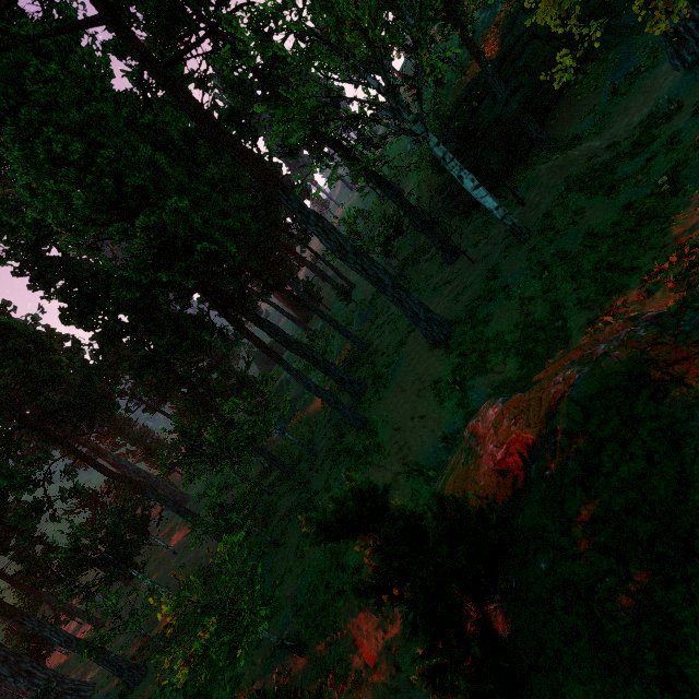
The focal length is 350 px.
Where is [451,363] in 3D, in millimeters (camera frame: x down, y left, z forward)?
(648, -4844, 16578)

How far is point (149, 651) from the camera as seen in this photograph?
77.9 ft

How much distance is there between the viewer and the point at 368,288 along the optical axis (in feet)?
133

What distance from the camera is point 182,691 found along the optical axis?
1727 centimetres

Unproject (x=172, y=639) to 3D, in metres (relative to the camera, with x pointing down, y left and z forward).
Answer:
(18.60, 11.39, 22.42)

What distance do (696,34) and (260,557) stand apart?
32.3 m

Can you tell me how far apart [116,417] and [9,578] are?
35.2 meters

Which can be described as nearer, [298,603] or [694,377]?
[694,377]

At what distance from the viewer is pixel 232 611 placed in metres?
11.9

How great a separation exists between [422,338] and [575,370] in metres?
14.4

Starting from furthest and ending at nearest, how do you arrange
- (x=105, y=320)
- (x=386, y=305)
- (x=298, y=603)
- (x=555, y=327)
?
1. (x=386, y=305)
2. (x=105, y=320)
3. (x=298, y=603)
4. (x=555, y=327)

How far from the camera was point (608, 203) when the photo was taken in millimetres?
14594

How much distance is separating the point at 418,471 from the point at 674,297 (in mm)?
9924

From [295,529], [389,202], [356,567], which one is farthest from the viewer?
[389,202]

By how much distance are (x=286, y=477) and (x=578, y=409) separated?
87.9 ft

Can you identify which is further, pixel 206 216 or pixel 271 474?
pixel 271 474

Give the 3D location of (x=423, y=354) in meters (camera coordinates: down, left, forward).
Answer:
(0.27, -4.03, 19.12)

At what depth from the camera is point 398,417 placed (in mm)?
17656

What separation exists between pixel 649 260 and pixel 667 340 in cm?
931

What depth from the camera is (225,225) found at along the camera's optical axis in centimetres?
1678

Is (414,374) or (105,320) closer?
(414,374)

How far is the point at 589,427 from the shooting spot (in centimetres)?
505

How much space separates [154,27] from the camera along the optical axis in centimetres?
1834
